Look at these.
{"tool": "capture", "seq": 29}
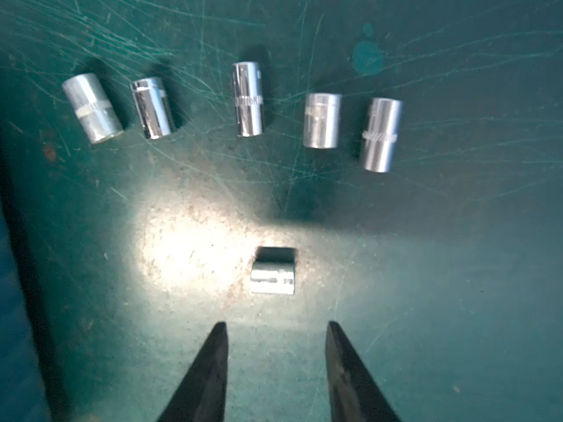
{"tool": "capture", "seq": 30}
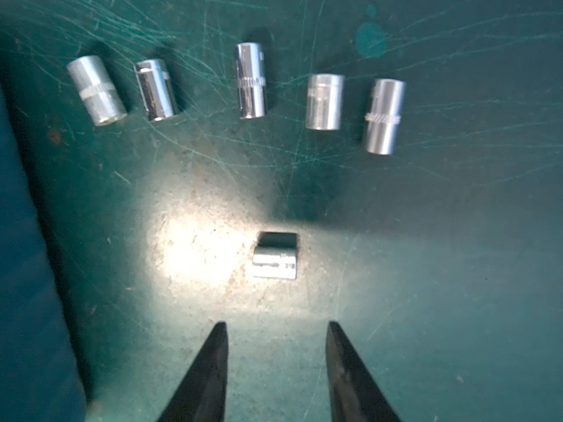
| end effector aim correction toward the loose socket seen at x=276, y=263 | right 3 millimeters, then up 4 millimeters |
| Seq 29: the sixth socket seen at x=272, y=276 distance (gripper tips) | 33 millimeters |
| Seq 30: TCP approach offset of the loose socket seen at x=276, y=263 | 36 millimeters |
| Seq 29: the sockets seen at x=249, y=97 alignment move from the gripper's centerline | left 8 millimeters, then up 67 millimeters |
